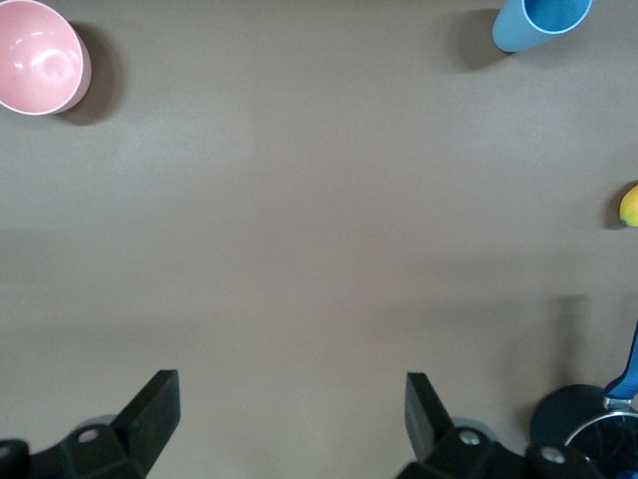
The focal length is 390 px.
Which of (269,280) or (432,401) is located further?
(269,280)

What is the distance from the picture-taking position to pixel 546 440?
567 millimetres

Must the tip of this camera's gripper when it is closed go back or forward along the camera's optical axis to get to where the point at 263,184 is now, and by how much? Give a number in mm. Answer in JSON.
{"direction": "forward", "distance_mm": 392}

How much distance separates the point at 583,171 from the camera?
1.815 feet

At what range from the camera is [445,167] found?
552mm

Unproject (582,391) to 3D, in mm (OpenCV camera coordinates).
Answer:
(400, 230, 584)

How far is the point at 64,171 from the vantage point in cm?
55.2

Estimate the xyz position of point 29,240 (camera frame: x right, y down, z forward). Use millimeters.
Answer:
(-435, 0, 568)

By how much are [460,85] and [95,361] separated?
686 mm

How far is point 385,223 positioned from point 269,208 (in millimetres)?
170

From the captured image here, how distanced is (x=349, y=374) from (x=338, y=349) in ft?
0.15

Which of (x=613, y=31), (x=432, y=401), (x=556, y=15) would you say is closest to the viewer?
(x=432, y=401)

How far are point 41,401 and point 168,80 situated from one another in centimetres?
54.2

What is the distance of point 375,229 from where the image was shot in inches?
22.31

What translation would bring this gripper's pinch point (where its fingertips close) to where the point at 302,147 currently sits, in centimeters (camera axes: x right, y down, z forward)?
(-1.6, -19.3, 38.3)

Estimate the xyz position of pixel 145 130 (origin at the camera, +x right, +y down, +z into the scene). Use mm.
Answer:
(-250, -157, 543)

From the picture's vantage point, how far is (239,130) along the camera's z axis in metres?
0.54

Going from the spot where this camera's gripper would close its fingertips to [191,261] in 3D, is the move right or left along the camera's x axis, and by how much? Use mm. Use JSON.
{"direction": "left", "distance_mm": 182}

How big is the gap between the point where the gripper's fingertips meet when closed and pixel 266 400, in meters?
0.49

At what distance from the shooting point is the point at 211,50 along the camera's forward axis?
52.5 cm

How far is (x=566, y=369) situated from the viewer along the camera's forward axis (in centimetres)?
60.5

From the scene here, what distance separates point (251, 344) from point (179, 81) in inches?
15.65

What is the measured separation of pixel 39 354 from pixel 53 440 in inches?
5.89

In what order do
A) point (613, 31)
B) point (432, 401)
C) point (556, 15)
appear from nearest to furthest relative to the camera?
1. point (432, 401)
2. point (556, 15)
3. point (613, 31)

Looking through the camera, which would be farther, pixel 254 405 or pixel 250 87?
pixel 254 405

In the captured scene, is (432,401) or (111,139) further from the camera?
(111,139)

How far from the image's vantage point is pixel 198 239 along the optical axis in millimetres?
569
